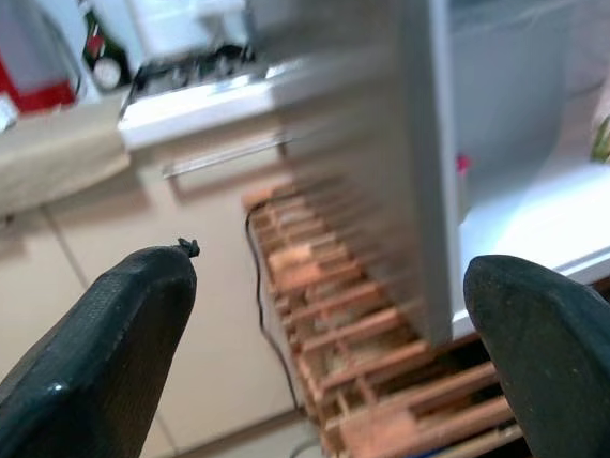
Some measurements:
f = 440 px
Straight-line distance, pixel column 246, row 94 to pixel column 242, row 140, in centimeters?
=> 7.4 cm
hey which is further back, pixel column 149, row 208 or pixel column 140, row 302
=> pixel column 149, row 208
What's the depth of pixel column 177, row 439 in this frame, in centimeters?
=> 91.0 cm
